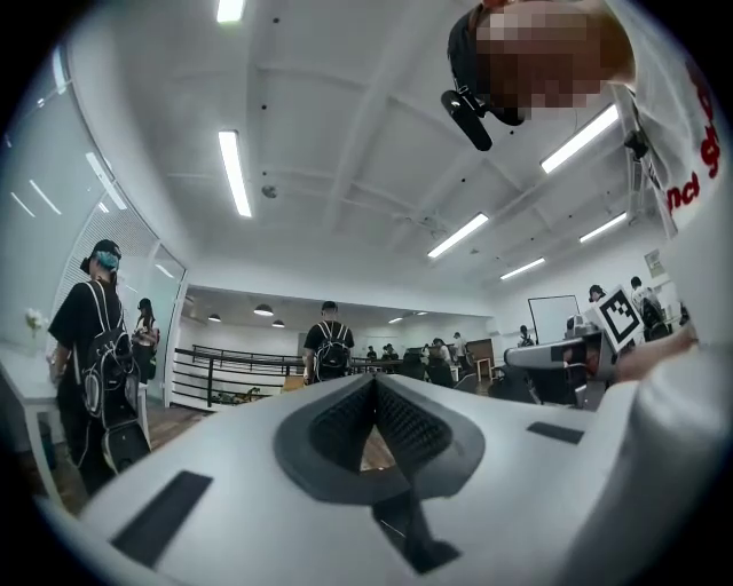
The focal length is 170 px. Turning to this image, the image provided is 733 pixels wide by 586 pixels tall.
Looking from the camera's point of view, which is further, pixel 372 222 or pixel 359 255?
pixel 359 255

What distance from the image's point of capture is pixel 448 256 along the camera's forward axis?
4.153m

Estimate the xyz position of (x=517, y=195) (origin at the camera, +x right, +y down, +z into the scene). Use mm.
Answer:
(2666, -1739, 2352)

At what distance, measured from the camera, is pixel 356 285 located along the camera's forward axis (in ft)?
11.651

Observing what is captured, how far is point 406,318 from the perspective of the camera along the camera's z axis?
5167 millimetres

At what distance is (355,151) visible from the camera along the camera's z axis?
2030 millimetres

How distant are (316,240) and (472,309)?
4598 mm

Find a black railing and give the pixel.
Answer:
[211,382]

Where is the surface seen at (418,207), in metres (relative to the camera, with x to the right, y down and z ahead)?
(0.886, -1.532, 2.965)

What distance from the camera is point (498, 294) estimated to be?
474.4 centimetres

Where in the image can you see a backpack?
(331,349)

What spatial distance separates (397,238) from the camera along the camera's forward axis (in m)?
3.783

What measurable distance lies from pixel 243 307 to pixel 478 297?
21.704 feet

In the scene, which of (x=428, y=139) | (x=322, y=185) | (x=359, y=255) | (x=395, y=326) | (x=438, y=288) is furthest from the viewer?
(x=395, y=326)

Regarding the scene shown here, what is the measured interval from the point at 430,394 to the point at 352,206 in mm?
3354

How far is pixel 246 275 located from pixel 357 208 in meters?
2.408

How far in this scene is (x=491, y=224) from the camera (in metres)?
3.028

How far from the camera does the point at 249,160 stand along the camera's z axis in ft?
6.112

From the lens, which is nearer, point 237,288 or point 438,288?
point 237,288
